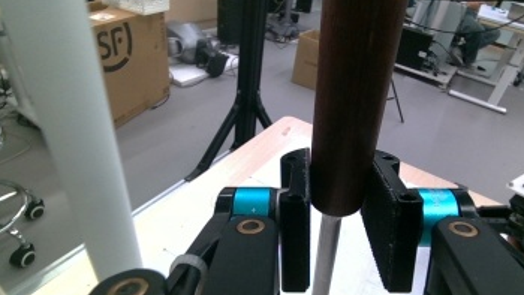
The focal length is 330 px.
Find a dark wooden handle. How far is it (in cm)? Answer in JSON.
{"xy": [364, 5], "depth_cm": 6.7}
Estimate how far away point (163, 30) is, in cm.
180.2
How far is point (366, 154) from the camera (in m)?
0.088
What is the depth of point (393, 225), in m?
0.078
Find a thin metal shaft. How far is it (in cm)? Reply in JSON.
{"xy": [330, 222], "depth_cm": 10.5}
